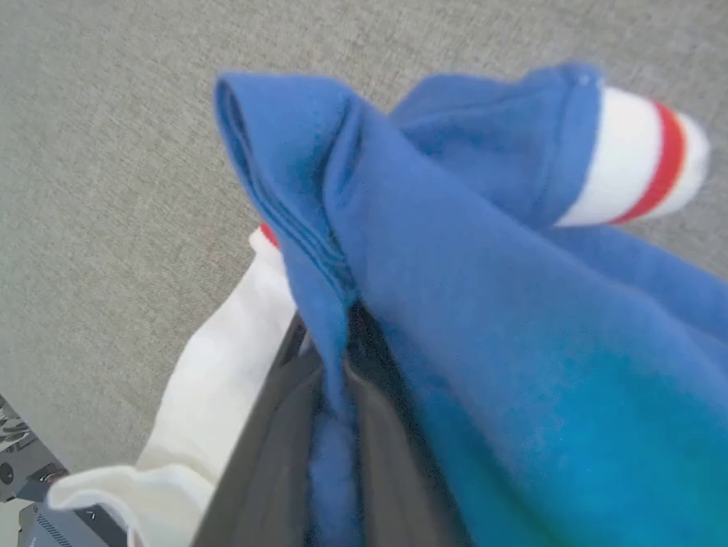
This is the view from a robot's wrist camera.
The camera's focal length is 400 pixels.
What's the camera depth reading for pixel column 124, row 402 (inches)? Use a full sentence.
Along the camera's viewing axis, pixel column 124, row 402 is 5.4 in out.
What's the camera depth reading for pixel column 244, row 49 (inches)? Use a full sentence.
Along the camera's viewing axis, pixel column 244, row 49 is 4.7 in out.
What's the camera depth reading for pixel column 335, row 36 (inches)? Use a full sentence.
Along the camera's viewing axis, pixel column 335, row 36 is 4.5 in out.
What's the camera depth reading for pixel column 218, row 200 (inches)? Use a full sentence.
Along the camera's viewing axis, pixel column 218, row 200 is 4.8 in out.
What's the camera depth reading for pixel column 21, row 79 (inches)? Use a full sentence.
Along the camera's viewing axis, pixel column 21, row 79 is 5.7 in out.
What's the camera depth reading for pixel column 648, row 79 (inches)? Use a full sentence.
Along the camera's viewing axis, pixel column 648, row 79 is 3.9 in out.
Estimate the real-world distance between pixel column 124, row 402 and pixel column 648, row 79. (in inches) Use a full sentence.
The actual distance between pixel column 124, row 402 and pixel column 648, row 79 is close to 7.2 in.
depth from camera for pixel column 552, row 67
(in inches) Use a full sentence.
The camera is separated from pixel column 552, row 67 by 4.0 in.
